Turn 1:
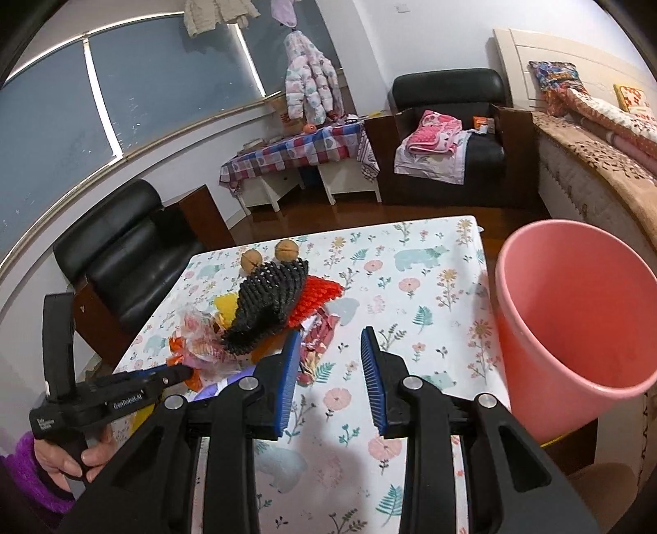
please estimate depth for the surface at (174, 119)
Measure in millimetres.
1406 mm

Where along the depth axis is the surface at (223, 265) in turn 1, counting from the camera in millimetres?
427 mm

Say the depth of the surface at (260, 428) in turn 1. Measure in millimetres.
61 mm

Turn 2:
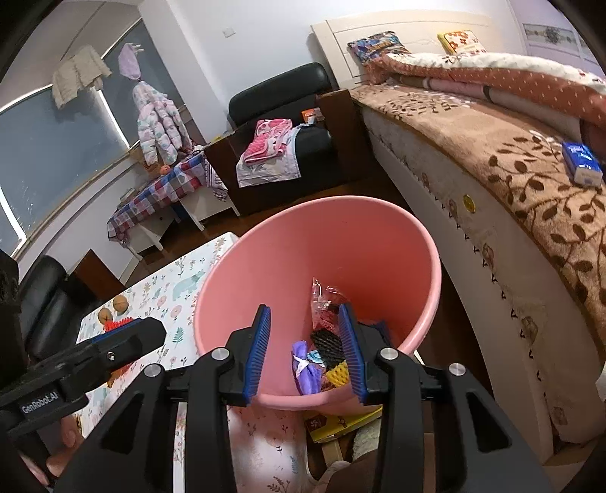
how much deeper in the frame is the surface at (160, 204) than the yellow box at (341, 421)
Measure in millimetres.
1201 mm

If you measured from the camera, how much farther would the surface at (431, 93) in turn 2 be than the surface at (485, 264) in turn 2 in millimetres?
257 mm

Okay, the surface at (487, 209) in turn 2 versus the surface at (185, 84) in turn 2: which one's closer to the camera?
The surface at (487, 209) in turn 2

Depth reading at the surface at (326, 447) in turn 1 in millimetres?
155 mm

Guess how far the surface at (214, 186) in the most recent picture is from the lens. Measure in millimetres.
1354 mm

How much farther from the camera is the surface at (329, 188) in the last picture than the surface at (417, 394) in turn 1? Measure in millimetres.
1276 mm

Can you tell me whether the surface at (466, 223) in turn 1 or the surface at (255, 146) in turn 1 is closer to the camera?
The surface at (466, 223) in turn 1

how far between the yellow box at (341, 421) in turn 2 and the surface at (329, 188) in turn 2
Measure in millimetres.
1241 mm

